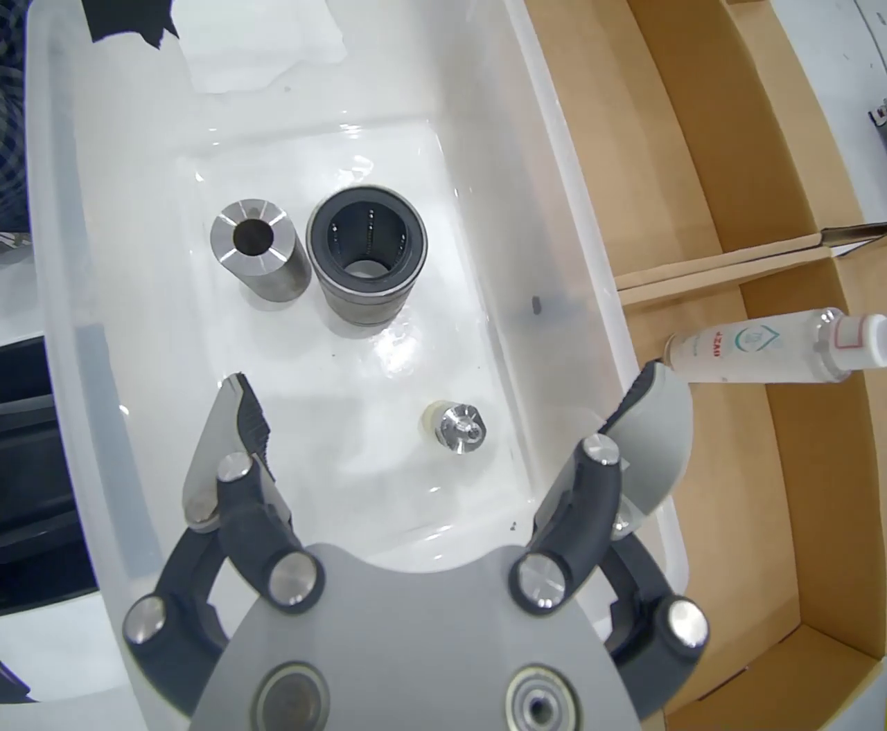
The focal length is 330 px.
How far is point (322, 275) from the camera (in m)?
0.139
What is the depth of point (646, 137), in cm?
25.6
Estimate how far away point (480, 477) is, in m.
0.215
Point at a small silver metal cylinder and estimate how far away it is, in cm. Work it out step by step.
Pixel: (253, 239)
Opposite edges: (239, 278), (289, 219)
Size in pixels = √((289 - 239)² + (278 - 219)²) = 77 px
Physical size ≈ 3.7 cm
Depth = focal length × physical size / size in pixels = 330 × 3.7 / 77 = 15.9 cm
